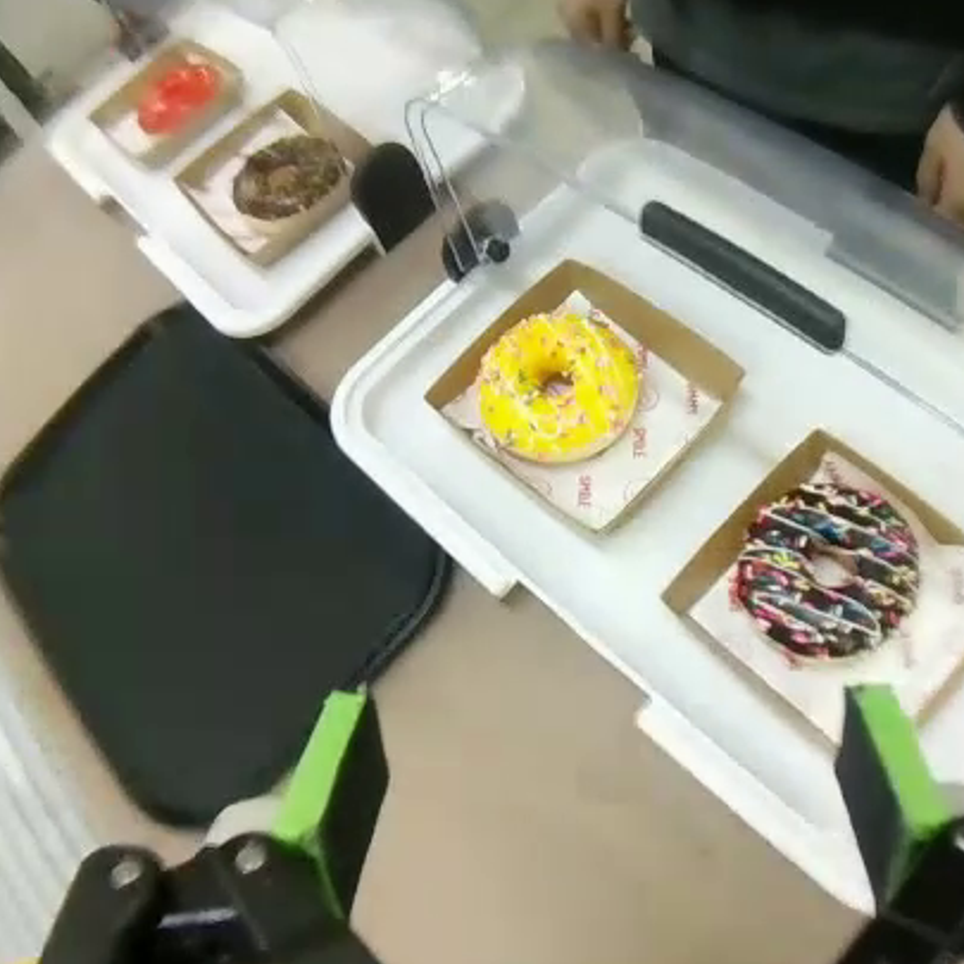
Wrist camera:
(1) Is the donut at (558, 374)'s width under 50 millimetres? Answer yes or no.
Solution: No
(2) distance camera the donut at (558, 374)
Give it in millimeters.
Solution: The donut at (558, 374) sits about 499 millimetres away.
